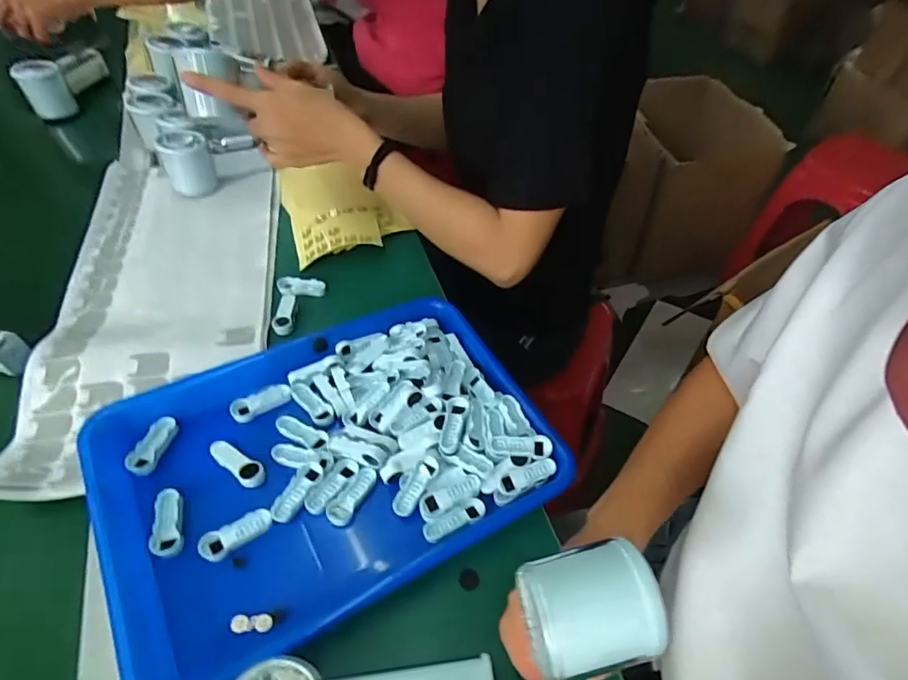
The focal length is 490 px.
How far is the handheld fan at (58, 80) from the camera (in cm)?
70.4
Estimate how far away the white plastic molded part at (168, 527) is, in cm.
36.7
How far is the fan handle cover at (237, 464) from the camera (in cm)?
39.7
